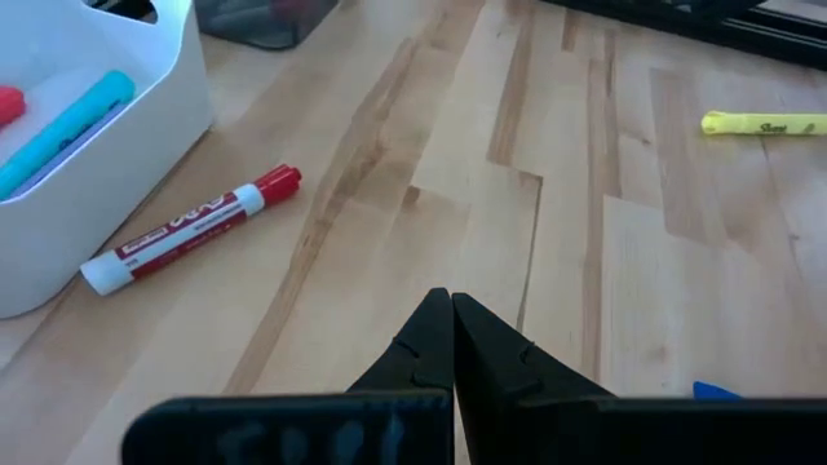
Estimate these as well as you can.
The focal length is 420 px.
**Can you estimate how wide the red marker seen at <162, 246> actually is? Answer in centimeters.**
1.7

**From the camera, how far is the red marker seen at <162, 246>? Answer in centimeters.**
21.5

